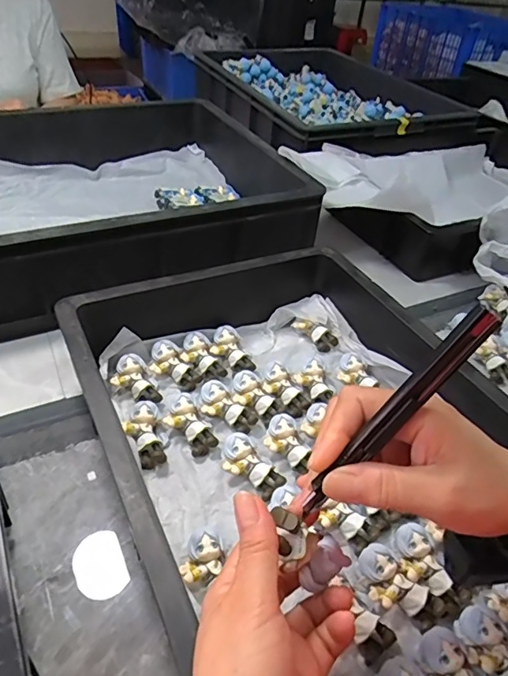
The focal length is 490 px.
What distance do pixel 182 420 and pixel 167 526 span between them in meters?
0.096

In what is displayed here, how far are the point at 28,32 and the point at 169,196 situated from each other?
61.4 centimetres

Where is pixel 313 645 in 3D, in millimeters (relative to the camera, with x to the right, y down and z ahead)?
(31, 161, 255)

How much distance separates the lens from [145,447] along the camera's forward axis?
0.431 meters

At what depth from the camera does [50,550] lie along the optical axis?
1.238 ft

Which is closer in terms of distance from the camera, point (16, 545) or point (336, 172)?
point (16, 545)

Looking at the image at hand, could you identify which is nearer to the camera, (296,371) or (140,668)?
(140,668)

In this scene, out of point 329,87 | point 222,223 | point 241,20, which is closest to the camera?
point 222,223

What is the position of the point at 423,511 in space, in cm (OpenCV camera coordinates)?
(8.2, 8.5, 23.7)

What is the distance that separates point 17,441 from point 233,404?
0.202m

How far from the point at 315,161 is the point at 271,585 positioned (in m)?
0.655

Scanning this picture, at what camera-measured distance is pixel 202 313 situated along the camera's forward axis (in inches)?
24.69

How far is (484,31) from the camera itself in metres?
1.654

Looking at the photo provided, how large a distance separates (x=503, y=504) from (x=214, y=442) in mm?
267

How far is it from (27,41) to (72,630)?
1179 mm

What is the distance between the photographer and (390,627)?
345 mm

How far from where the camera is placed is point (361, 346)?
0.549m

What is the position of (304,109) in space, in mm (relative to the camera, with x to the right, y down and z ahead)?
(110, -502, 1071)

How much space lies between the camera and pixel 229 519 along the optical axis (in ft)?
1.333

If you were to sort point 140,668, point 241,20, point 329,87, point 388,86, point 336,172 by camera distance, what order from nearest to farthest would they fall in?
point 140,668 → point 336,172 → point 388,86 → point 329,87 → point 241,20

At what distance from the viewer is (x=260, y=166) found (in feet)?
2.527

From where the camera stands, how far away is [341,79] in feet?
3.903

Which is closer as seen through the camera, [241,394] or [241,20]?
[241,394]
